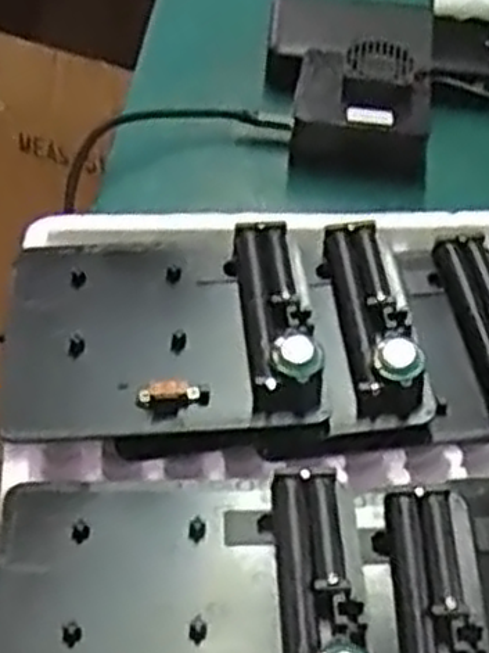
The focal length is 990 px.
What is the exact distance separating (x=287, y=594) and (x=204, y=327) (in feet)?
0.433

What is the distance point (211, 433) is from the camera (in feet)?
1.324

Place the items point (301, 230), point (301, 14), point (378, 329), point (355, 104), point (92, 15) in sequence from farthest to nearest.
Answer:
point (92, 15) → point (301, 14) → point (355, 104) → point (301, 230) → point (378, 329)

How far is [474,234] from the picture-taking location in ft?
1.621

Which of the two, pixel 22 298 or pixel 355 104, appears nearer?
pixel 22 298

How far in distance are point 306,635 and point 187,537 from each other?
0.062 metres

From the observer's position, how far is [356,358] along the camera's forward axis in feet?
1.370

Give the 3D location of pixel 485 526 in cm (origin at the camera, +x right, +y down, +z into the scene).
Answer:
(9.6, 8.0, 39.2)

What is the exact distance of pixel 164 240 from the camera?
47.5 cm

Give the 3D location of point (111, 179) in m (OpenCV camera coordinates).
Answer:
(-0.075, -0.083, 0.560)

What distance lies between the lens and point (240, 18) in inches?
28.30

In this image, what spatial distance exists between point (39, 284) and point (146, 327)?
0.056m

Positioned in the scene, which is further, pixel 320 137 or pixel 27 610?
pixel 320 137

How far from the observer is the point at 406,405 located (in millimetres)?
414

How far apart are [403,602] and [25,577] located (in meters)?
0.137

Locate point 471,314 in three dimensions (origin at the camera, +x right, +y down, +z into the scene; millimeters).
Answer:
(105, -6, 455)

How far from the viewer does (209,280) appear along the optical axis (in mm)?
456

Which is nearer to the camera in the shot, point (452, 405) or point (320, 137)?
point (452, 405)

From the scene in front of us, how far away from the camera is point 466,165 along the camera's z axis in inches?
23.18

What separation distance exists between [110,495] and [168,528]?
0.028 metres

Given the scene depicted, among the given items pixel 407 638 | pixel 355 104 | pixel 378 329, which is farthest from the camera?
pixel 355 104

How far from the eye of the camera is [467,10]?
1.997 feet

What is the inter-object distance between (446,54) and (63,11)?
0.850 m
